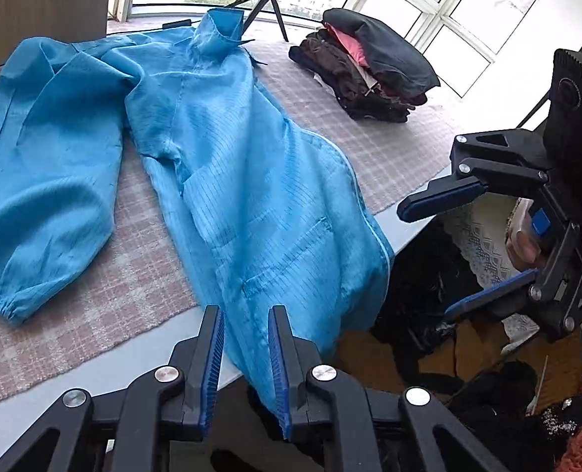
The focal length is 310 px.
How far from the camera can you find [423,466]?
4.7 centimetres

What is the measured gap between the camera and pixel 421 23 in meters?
1.22

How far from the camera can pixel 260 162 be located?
0.34 meters

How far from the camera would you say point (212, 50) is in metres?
0.44

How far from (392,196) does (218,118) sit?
314 mm

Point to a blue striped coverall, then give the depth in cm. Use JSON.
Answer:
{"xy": [243, 175], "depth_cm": 31.6}

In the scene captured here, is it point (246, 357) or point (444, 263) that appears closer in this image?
point (246, 357)

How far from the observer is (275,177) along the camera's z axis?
33.4 centimetres

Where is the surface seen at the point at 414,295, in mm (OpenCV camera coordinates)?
(386, 184, 882)

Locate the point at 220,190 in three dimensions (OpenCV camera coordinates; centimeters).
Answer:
(-6.8, -4.5, 29.1)

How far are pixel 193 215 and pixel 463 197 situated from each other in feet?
0.76

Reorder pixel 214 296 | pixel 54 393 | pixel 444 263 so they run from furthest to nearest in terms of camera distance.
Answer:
pixel 444 263, pixel 214 296, pixel 54 393

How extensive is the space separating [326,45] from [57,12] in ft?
1.79

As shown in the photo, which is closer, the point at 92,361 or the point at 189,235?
the point at 92,361

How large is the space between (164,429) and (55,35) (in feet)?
1.94

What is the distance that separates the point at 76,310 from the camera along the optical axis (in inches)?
7.98

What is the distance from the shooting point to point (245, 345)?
0.798 feet

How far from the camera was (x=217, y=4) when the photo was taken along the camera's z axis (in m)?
0.66
